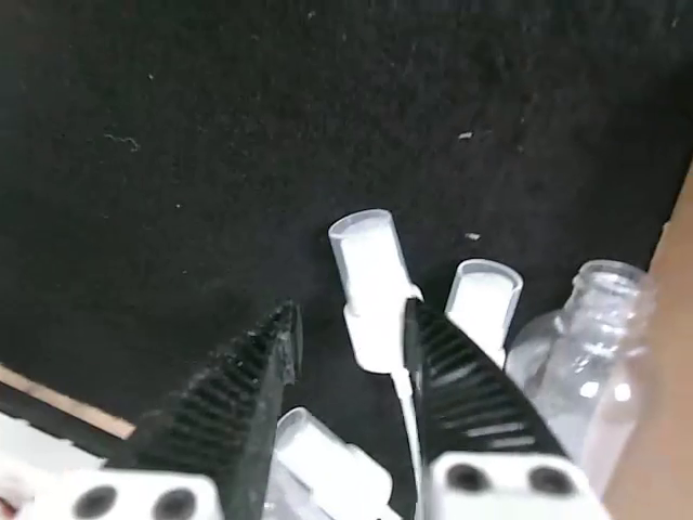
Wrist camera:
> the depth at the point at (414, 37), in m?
I'd estimate 0.124 meters.
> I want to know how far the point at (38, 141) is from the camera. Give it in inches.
Somewhere near 5.1 inches.
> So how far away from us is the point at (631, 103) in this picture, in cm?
Approximately 13.4 centimeters.
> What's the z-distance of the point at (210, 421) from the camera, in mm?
It's roughly 93 millimeters from the lens.
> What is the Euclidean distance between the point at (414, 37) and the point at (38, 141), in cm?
Somewhere around 10.1 centimeters.
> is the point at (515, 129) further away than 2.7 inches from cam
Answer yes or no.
yes
